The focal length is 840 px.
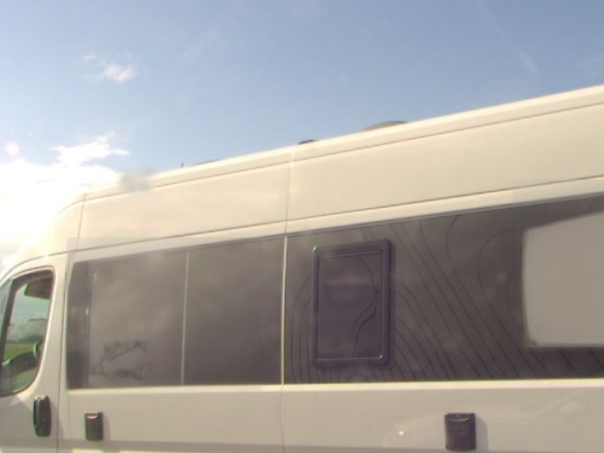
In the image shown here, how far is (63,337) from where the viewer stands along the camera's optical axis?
4.64 m

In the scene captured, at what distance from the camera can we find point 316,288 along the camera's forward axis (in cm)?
373

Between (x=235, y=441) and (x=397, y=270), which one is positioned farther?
(x=235, y=441)

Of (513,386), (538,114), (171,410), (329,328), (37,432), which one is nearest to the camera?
(513,386)

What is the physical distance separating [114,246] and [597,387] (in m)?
2.64

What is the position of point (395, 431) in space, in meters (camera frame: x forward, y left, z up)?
(3.38, -0.38, -0.81)

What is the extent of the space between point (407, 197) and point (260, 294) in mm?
860

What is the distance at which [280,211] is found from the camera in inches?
156

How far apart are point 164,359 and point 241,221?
0.82 metres

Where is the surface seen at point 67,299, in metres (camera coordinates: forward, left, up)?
(4.67, 1.29, -0.39)

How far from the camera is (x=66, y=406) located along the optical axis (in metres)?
4.51

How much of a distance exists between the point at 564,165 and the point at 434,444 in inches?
45.7

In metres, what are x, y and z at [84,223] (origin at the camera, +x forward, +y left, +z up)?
(4.73, 1.20, 0.00)

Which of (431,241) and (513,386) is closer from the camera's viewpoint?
(513,386)

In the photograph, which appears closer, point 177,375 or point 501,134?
point 501,134

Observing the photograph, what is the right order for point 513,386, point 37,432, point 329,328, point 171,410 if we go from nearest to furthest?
point 513,386
point 329,328
point 171,410
point 37,432

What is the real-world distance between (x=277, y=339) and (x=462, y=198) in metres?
1.01

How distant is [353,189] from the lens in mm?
3745

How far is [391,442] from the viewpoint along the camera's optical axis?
3.40 meters

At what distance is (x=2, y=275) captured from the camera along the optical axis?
509 cm

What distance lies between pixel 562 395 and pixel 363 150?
1392mm

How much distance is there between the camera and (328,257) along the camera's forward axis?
3.80m

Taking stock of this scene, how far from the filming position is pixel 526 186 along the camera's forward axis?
3294mm
